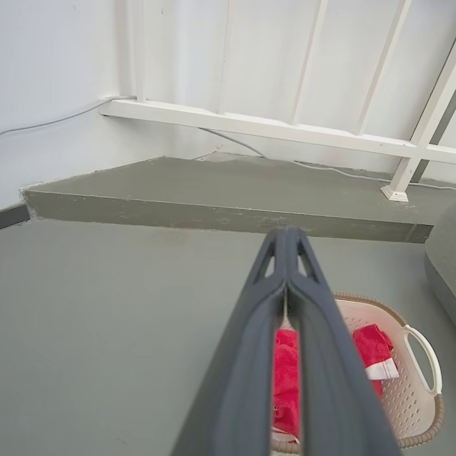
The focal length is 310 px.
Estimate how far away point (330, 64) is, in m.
0.966
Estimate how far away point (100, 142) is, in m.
0.751
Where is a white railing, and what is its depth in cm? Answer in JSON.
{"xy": [416, 149], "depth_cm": 89.8}
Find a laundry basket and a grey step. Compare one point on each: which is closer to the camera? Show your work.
Laundry basket: pixel (412, 400), depth ≈ 43.7 cm
Grey step: pixel (242, 194), depth ≈ 83.9 cm
Comparison: 43.7 < 83.9
Closer to the camera: laundry basket
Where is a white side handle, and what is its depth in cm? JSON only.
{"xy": [435, 391], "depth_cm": 40.8}
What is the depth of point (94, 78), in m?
0.665
